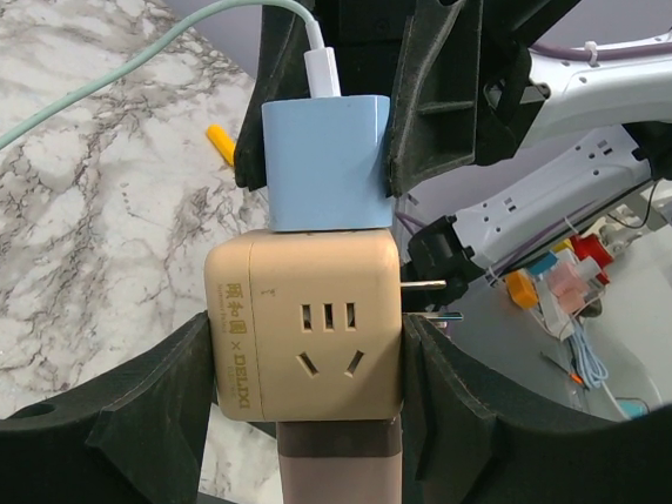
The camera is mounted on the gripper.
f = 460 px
Operator: Point (397, 469) closer than point (47, 276)? Return a boolean.
Robot: True
Operator: i need the depth for point (246, 361)
I need it in centimetres. A rough figure will do. Leave out the unit.
Robot: 13
Operator: Which is more close to camera, point (162, 371) or point (24, 170)?
Robot: point (162, 371)
Operator: Point (495, 31) is how far from the camera, in centimetres? A rough figure will do. Leave out the unit.
Robot: 26
Operator: Give the 3D distance separating point (47, 276) and point (24, 170). I need it in centimetres. A rough figure will do. Leave out the unit.
Robot: 10
Operator: Could you estimate how far point (64, 284) is from the camera, in centimetres? A rough figure will do. Leave out the unit.
Robot: 36
